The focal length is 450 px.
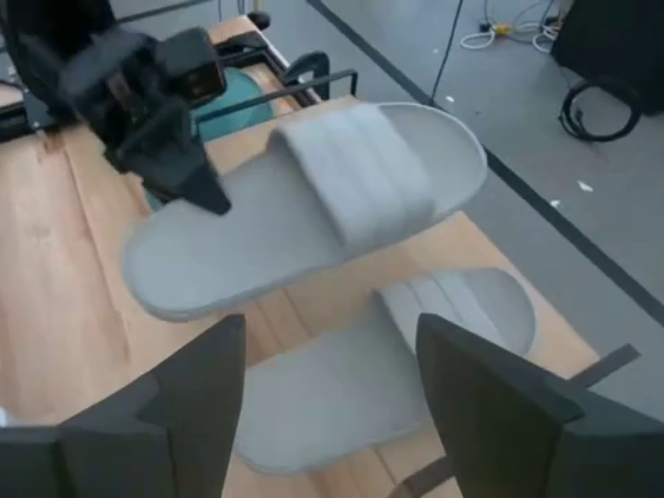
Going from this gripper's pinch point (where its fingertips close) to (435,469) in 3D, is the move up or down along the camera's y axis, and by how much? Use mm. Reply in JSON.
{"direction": "down", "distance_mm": 196}

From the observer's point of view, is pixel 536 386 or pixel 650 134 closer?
pixel 536 386

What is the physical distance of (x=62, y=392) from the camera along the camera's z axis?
46.8 cm

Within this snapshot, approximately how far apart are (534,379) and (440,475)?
0.419m

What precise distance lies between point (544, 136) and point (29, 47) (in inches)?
80.20

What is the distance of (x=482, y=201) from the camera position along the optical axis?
1744mm

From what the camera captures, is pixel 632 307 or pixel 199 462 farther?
pixel 632 307

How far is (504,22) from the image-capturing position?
8.361 ft

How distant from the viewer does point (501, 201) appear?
1.746m

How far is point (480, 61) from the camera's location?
91.52 inches

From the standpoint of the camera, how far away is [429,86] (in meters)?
2.211

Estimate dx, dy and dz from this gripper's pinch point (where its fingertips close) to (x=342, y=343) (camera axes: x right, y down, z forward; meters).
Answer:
(0.009, 0.090, 0.408)

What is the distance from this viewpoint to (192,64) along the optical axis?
324 mm

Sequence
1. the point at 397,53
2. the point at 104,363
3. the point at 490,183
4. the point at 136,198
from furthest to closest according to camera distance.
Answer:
the point at 397,53 > the point at 490,183 > the point at 136,198 > the point at 104,363

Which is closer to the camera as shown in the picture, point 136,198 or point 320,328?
point 320,328

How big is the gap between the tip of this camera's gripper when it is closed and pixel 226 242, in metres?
0.199

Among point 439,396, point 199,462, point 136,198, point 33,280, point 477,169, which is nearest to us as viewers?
point 199,462

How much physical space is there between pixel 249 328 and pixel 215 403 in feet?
1.513

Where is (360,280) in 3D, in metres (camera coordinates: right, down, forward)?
(0.034, 0.039, 0.565)

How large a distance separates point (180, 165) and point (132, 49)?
0.253 feet

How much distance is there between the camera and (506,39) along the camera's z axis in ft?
8.025

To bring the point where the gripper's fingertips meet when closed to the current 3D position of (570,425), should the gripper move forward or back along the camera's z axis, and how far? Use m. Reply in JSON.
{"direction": "back", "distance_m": 0.049}

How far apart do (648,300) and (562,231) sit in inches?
13.23

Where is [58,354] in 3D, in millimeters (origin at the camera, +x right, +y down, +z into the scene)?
(-317, 123, 492)

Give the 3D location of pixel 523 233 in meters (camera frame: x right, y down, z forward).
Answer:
(0.679, -0.057, 1.655)

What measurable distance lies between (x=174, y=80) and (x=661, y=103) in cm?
237.0

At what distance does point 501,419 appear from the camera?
0.074 metres
